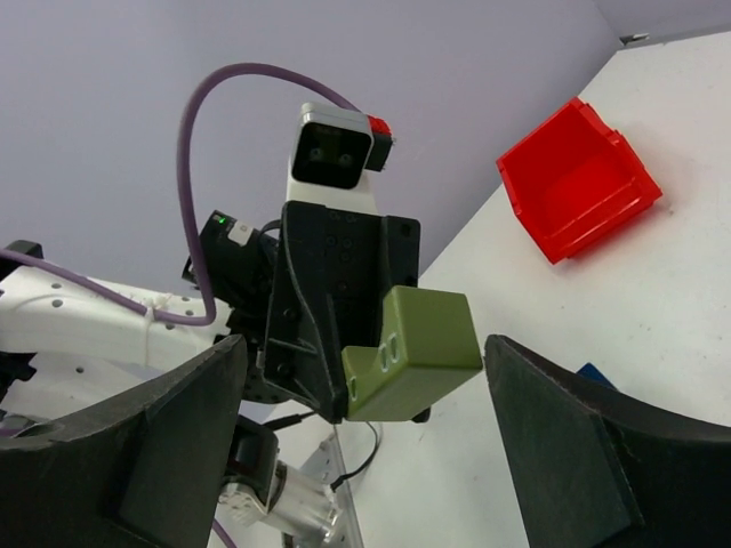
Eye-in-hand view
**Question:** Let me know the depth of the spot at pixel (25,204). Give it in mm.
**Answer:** 628 mm

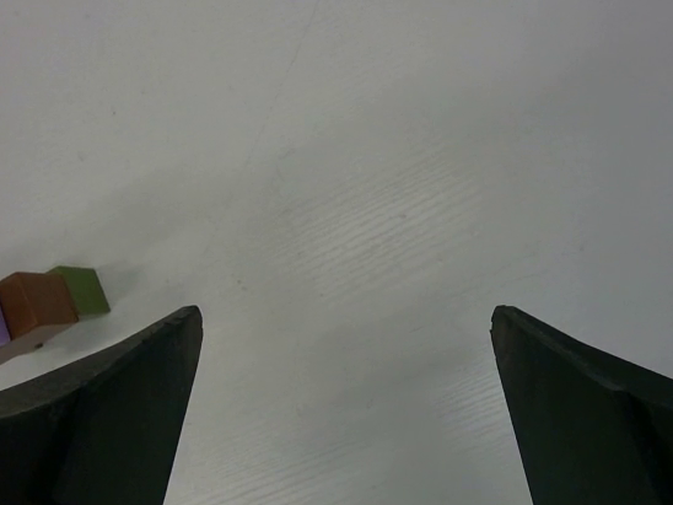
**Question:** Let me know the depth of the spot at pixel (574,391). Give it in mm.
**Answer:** 94 mm

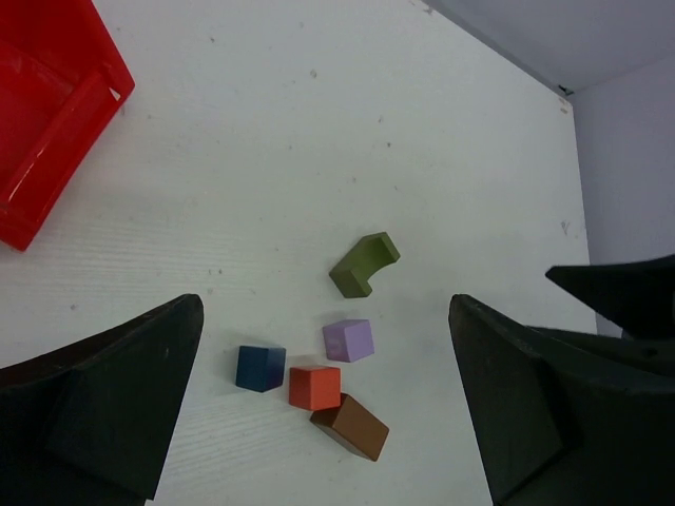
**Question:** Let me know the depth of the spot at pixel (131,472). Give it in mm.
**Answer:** 101 mm

